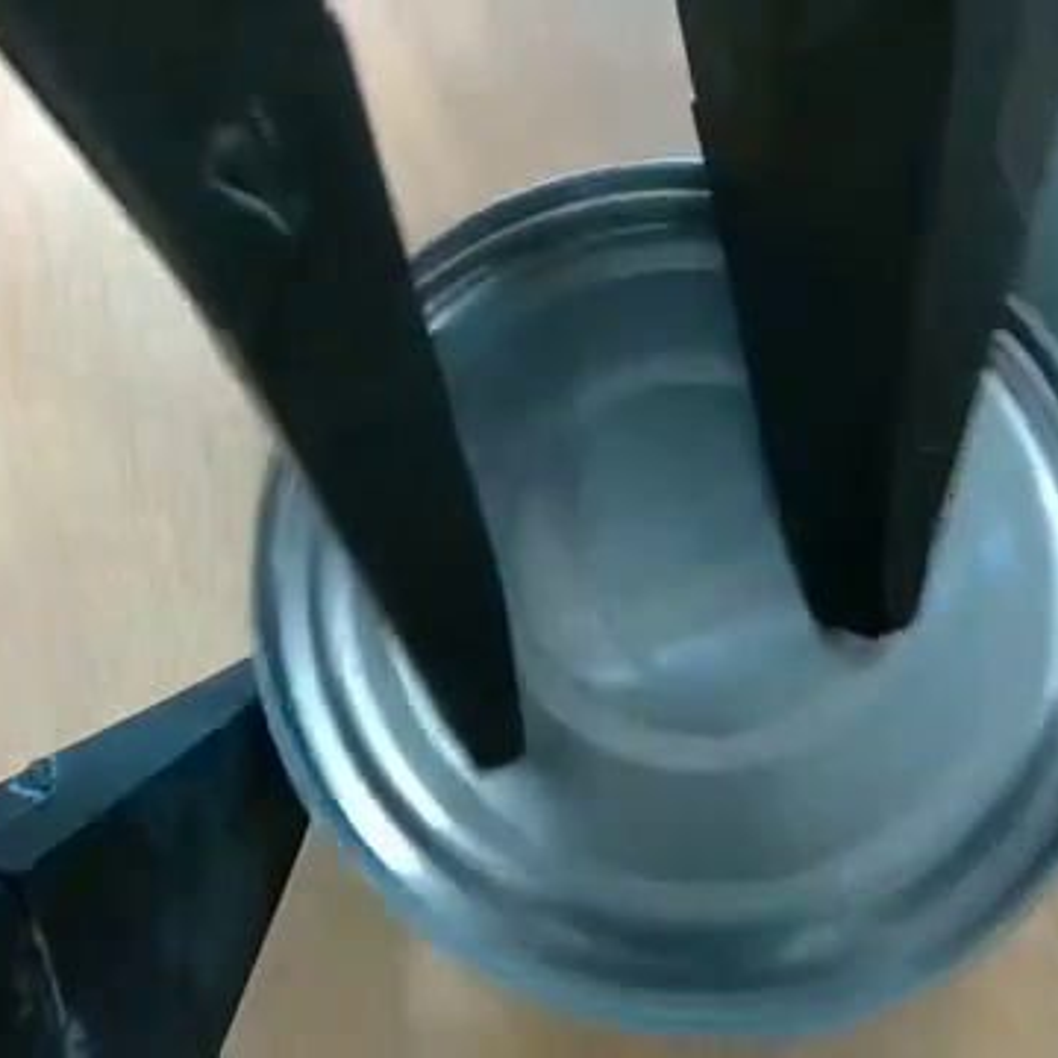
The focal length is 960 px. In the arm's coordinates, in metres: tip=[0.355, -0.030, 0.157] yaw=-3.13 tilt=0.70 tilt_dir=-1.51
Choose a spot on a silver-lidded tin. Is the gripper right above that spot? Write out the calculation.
Silver-lidded tin: pixel (792, 806)
Where the gripper would land: (712, 693)
Gap right in the image: about 0.006 m
Gap up in the image: about -0.014 m
Image right, in the arm's axes = (cos(yaw), sin(yaw)) = (cos(-3.13), sin(-3.13)) = (-1.000, -0.012)
Image up, in the arm's axes = (-sin(yaw), cos(yaw)) = (0.012, -1.000)
Move = gap right * image right + gap up * image up = 0.006 * (-1.000, -0.012) + (-0.014) * (0.012, -1.000) = (-0.006, 0.014) m
Target = tip + move = (0.355, -0.030) + (-0.006, 0.014) = (0.349, -0.016) m
Distance to move = sqrt((-0.006)^2 + 0.014^2) = 0.015 m
Lined up (within 0.02 m)? 0.015 < 0.02, so yes
